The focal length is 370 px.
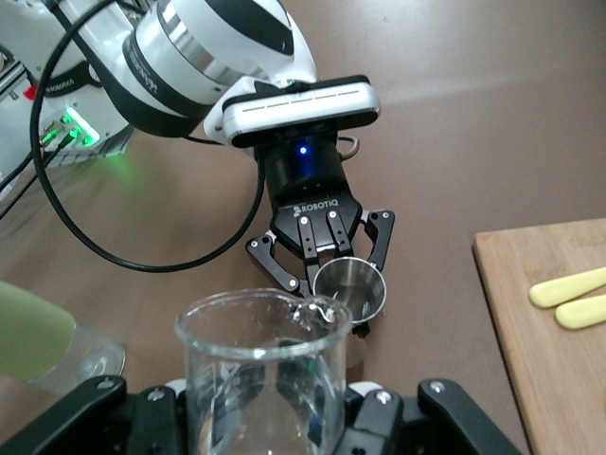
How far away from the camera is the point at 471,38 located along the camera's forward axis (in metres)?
0.657

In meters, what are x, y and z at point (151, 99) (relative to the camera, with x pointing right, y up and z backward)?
(-0.123, 0.104, -0.293)

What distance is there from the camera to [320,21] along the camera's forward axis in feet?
2.868

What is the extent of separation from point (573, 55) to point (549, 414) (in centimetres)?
53.9

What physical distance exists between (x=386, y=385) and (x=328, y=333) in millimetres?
242

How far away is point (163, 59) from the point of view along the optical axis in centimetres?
27.1

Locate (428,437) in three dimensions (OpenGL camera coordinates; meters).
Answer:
(0.033, -0.055, -0.096)

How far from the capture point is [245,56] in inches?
10.53

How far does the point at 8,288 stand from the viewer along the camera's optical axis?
32.5cm

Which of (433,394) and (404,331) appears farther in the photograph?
(404,331)

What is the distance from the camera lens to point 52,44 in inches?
25.31

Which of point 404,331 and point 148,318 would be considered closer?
point 404,331

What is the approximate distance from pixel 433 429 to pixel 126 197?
0.651 m

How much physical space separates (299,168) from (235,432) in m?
0.216

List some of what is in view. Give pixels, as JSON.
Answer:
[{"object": "beaker", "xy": [261, 374]}]

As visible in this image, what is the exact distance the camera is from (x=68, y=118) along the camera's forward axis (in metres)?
0.725

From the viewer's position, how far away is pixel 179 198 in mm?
595

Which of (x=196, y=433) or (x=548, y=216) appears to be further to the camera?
(x=548, y=216)
